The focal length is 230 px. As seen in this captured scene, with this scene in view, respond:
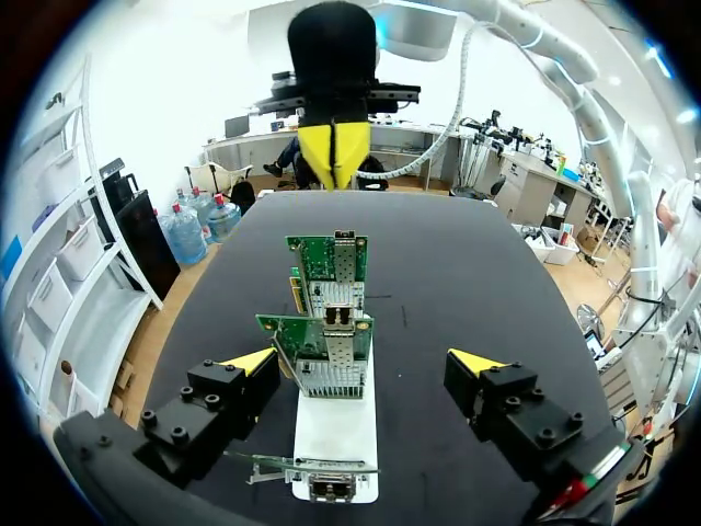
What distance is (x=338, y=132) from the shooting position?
12.4 centimetres

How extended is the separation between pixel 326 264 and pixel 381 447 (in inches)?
7.38

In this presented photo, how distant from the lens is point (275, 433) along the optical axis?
17.9cm

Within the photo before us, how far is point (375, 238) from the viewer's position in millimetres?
438

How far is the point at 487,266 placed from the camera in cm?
38.7

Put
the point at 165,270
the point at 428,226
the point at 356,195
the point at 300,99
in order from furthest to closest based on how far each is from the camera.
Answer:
the point at 165,270 > the point at 356,195 > the point at 428,226 > the point at 300,99

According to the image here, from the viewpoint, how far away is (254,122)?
226.6 centimetres

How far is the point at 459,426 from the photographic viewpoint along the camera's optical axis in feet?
0.613

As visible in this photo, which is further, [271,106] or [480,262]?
[480,262]

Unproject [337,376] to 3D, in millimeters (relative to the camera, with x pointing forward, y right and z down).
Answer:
(163, -18, 83)

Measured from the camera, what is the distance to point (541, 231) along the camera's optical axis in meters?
1.589

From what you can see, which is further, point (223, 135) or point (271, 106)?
point (223, 135)

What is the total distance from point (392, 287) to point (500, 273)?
0.214 m

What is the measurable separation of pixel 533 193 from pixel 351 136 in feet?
6.706

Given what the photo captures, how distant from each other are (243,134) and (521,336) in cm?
283.9

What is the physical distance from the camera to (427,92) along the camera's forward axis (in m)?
2.054

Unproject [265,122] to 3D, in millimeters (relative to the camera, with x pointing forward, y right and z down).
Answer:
(2300, -1206, -1837)
